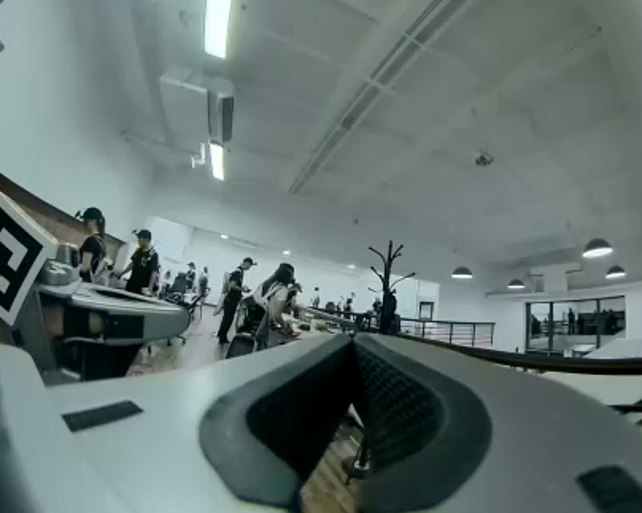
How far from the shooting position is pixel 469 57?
161.2 cm

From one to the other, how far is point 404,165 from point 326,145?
1.366m

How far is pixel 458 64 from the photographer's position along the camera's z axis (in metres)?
1.726

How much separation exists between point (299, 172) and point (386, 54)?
111.81 inches

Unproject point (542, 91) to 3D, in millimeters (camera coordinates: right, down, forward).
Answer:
(2503, -1810, 1591)

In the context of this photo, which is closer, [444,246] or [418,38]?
[418,38]

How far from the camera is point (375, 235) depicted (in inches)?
227.52

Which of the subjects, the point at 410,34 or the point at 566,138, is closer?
the point at 410,34

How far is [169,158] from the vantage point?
170.14 inches

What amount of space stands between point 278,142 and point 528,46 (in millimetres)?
3638

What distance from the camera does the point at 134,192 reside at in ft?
13.771

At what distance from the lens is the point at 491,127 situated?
2413mm

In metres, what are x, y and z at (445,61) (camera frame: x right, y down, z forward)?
(1.259, -2.007, 1.741)

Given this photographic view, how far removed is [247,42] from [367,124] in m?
1.902

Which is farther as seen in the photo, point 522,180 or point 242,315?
point 522,180

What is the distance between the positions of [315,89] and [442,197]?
11.222 ft

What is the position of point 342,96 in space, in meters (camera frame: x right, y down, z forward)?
(0.210, -1.852, 2.365)

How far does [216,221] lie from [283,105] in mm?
3119

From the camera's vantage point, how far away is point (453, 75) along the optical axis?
1882 mm

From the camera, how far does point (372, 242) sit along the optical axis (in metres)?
5.809

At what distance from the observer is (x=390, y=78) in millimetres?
1987

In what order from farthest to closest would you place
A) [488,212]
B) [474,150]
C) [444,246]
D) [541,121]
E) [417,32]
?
[444,246] > [488,212] > [474,150] > [541,121] > [417,32]

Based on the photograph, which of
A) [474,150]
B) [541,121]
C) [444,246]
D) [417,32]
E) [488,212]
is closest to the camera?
[417,32]
